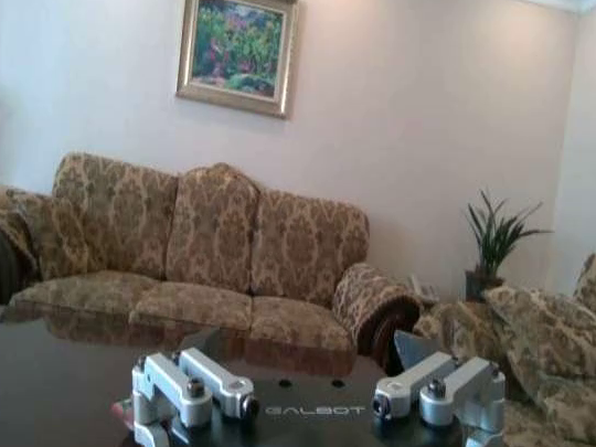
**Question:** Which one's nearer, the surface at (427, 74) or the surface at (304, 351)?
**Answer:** surface at (304, 351)

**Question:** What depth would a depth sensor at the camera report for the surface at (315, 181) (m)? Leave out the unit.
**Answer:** 2.65

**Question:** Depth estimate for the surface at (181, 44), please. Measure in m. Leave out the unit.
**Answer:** 2.48

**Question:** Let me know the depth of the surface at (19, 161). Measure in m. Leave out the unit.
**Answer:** 2.38

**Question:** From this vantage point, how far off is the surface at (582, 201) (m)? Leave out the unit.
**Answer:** 2.71

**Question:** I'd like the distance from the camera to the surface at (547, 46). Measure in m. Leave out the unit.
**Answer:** 2.86

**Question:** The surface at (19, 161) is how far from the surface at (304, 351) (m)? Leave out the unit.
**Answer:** 2.31

